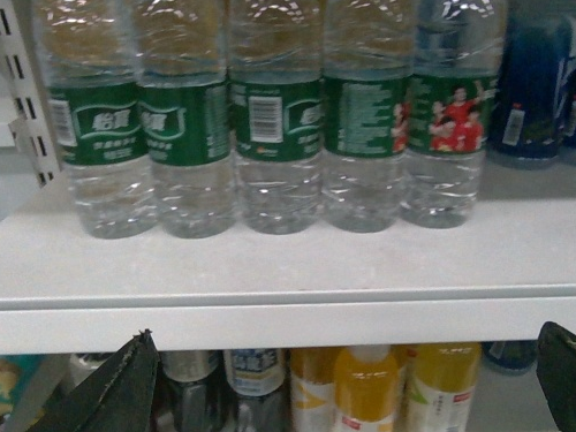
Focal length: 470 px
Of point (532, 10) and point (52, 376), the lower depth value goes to point (532, 10).
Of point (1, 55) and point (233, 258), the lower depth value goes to point (233, 258).
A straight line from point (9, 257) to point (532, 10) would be 0.500 metres long.
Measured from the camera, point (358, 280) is 0.306 metres away.
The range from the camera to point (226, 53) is 0.324 metres.
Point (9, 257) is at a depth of 0.345 metres.
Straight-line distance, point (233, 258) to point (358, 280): 0.092 metres.
